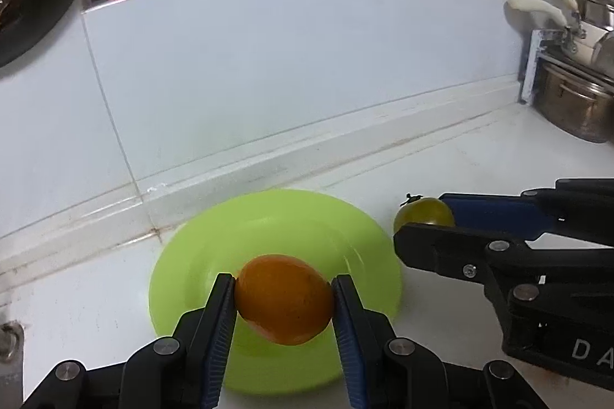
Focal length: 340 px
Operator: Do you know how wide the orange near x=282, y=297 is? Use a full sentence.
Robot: The real-world width of the orange near x=282, y=297 is close to 33mm.
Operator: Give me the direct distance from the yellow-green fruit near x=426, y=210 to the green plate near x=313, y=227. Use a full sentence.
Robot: The yellow-green fruit near x=426, y=210 and the green plate near x=313, y=227 are 206mm apart.
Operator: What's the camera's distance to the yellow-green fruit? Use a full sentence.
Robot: Seen from the camera, the yellow-green fruit lies at a depth of 129mm.
